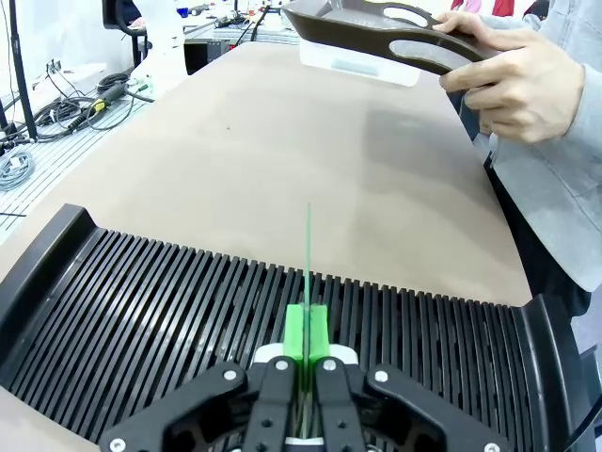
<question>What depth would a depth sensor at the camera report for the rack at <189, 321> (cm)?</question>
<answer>23.3</answer>
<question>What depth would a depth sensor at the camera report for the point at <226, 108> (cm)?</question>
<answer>55.3</answer>
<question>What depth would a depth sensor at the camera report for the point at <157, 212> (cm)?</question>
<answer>34.7</answer>
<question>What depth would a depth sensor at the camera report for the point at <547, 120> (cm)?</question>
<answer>22.3</answer>
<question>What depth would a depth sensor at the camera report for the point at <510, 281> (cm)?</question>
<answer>31.7</answer>
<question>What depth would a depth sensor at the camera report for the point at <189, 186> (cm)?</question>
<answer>38.3</answer>
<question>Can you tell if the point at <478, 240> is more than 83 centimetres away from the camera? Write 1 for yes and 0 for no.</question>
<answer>0</answer>
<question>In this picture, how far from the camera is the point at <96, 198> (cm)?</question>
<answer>35.8</answer>
